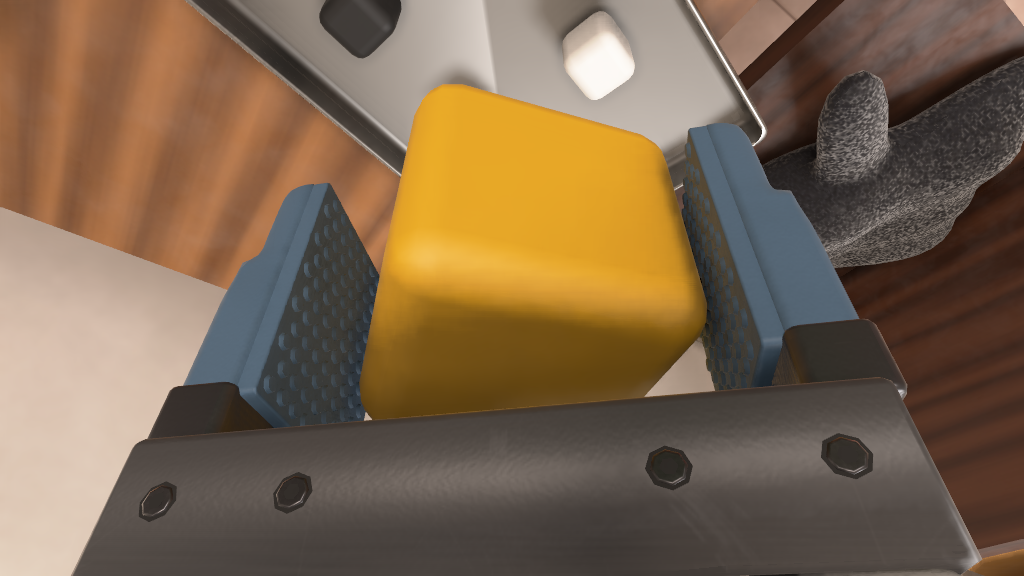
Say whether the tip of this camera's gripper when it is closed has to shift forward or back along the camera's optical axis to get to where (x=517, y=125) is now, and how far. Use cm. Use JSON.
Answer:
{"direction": "back", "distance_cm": 2.3}

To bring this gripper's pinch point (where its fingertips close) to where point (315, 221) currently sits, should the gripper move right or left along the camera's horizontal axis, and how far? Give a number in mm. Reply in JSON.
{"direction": "left", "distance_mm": 40}

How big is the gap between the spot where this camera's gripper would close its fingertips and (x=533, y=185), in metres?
0.034

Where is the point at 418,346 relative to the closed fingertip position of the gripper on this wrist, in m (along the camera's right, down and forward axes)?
(-0.016, 0.024, -0.038)

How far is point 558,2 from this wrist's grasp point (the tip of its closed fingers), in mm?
268

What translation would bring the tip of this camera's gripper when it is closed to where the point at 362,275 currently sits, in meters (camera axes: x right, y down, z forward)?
(-0.036, 0.012, 0.003)

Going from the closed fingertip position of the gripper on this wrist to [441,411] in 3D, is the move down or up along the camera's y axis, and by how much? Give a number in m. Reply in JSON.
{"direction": "down", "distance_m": 0.038}

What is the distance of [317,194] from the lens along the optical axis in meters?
0.119

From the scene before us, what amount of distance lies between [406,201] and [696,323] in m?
0.050

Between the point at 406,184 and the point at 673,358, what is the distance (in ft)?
0.174

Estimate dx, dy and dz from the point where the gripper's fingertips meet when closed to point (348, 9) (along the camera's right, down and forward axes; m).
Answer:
(-0.090, -0.137, 0.180)

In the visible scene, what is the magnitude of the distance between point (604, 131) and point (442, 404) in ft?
0.206

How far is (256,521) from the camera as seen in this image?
2.58 inches

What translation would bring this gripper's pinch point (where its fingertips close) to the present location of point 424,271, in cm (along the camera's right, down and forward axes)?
(-1.4, 1.3, -4.8)

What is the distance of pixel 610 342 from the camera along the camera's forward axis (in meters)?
0.092

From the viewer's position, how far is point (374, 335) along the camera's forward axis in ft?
0.319

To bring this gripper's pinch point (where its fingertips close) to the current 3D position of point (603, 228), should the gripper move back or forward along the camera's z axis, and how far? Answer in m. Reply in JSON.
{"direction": "back", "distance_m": 0.036}

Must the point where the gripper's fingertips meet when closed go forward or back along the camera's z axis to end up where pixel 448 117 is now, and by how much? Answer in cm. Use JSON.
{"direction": "back", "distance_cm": 2.7}

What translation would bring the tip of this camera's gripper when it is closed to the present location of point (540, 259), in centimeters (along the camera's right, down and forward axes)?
(0.3, 1.1, -4.4)

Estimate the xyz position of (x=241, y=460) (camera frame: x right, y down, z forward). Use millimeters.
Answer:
(-34, 22, 71)
